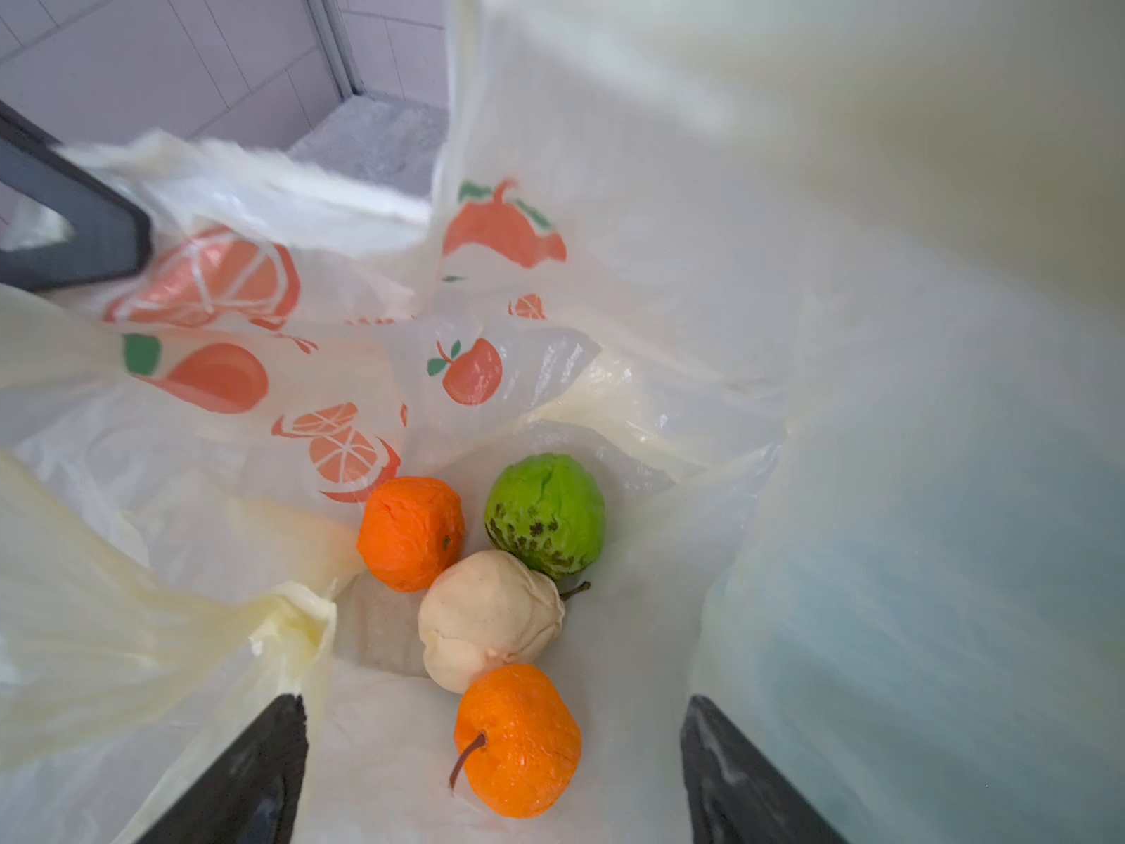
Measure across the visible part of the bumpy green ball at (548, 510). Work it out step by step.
Physical span ≈ 7.2 cm
Endpoints: (497, 479), (604, 544)
Span in pixels = √((604 − 497)² + (544 − 479)²) = 125 px
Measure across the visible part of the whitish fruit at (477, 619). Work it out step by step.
Physical span ≈ 7.7 cm
Endpoints: (423, 644), (554, 584)
Span in pixels = √((554 − 423)² + (644 − 584)²) = 144 px
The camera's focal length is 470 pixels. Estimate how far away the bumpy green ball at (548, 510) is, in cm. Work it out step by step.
Depth = focal length × physical span ÷ span in pixels = 470 × 7.2 ÷ 125 = 27.1 cm
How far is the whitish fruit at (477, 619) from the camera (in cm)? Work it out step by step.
Depth = focal length × physical span ÷ span in pixels = 470 × 7.7 ÷ 144 = 25.1 cm
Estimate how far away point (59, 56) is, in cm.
49.0
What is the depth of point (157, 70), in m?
0.55
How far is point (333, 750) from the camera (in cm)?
27.8
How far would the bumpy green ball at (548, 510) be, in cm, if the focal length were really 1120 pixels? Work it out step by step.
Depth = focal length × physical span ÷ span in pixels = 1120 × 7.2 ÷ 125 = 64.5 cm
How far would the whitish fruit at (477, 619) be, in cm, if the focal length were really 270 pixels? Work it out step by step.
Depth = focal length × physical span ÷ span in pixels = 270 × 7.7 ÷ 144 = 14.4 cm
